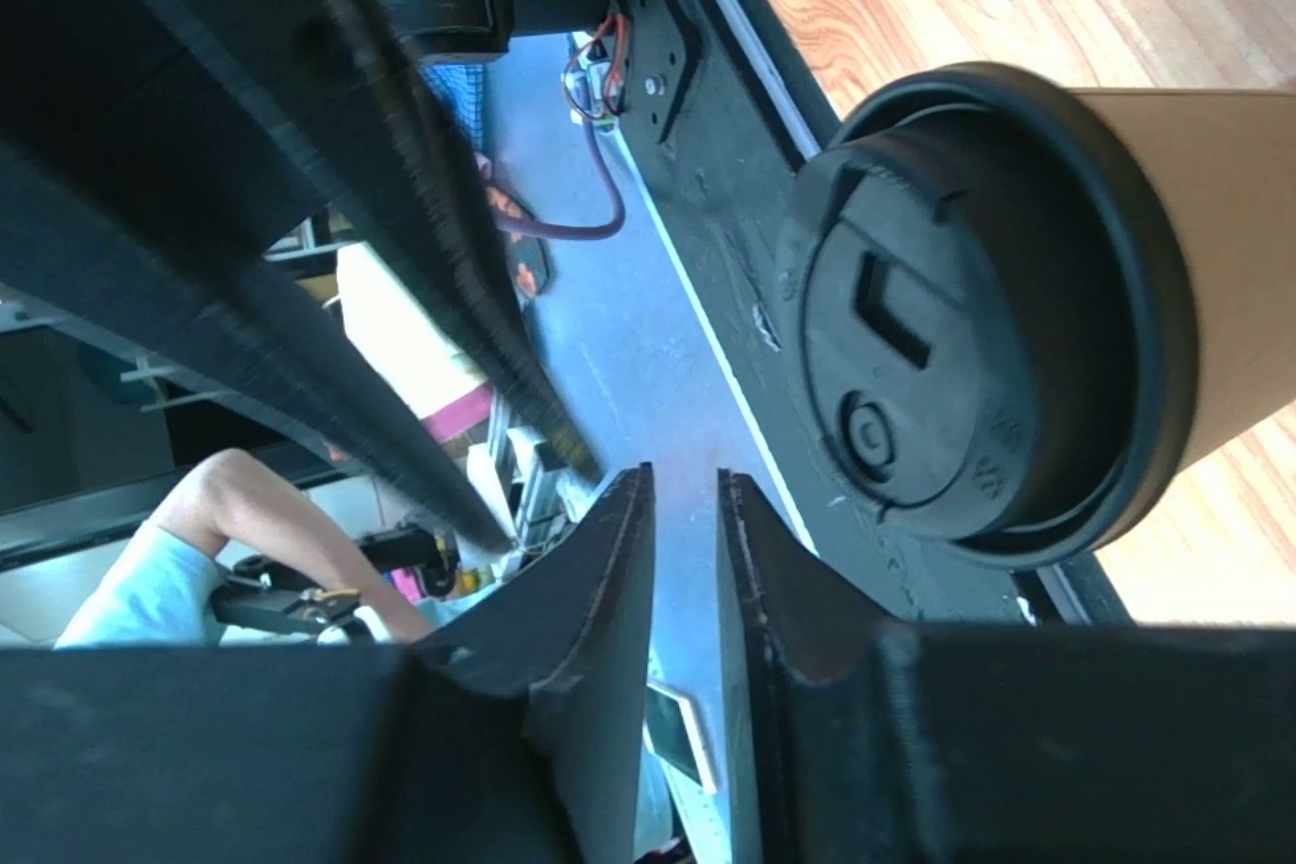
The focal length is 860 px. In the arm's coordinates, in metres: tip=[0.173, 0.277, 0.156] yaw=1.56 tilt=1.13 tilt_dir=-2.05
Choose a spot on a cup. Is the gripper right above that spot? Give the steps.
Cup: at (1284, 247)
Going straight down, the gripper lands at: (846, 433)
Gap right in the image: about 0.043 m
Gap up in the image: about 0.041 m
Image right, in the arm's axes = (cos(yaw), sin(yaw)) = (cos(1.56), sin(1.56)) = (0.011, 1.000)
Image up, in the arm's axes = (-sin(yaw), cos(yaw)) = (-1.000, 0.011)
Move = gap right * image right + gap up * image up = 0.043 * (0.011, 1.000) + 0.041 * (-1.000, 0.011) = (-0.041, 0.043) m
New position = tip + move = (0.173, 0.277) + (-0.041, 0.043) = (0.132, 0.320) m
Distance to move = sqrt((-0.041)^2 + 0.043^2) = 0.059 m
Lined up (within 0.02 m)? 0.059 >= 0.02, so no
